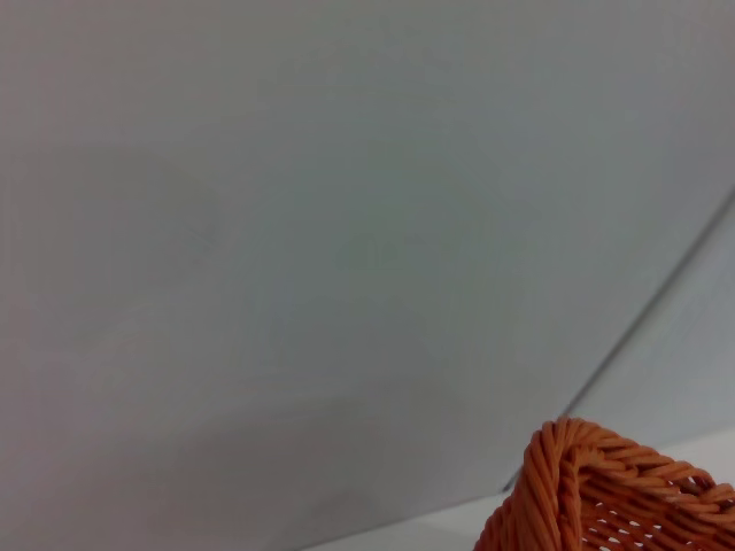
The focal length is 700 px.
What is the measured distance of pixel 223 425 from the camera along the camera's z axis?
0.823ft

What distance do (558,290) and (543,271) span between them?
0.021m

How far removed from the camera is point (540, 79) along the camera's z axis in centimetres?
18.8

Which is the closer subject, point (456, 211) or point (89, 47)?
point (89, 47)

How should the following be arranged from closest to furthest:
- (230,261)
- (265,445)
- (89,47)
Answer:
1. (89,47)
2. (230,261)
3. (265,445)

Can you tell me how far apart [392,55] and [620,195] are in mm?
122

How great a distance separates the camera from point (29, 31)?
127 mm

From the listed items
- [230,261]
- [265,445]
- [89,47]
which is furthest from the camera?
[265,445]

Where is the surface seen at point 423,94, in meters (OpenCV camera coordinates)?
(0.016, -0.046, 0.174)

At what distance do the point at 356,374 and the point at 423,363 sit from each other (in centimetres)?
3.0

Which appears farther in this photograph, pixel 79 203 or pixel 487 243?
pixel 487 243

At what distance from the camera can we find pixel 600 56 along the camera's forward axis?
7.52 inches

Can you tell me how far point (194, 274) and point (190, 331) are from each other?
0.024 meters

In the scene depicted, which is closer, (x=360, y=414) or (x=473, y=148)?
(x=473, y=148)

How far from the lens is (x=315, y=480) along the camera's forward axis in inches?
12.55

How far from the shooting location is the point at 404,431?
0.320m

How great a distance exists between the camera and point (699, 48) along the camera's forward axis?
0.207m

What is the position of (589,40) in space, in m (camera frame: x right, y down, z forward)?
(0.060, -0.062, 0.185)

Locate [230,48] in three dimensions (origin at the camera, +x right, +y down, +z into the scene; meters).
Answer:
(-0.027, -0.047, 0.144)

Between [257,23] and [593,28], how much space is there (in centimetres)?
9.1

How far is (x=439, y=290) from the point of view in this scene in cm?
24.3

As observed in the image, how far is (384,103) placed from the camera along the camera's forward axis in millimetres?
170

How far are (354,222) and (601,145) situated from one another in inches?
3.31
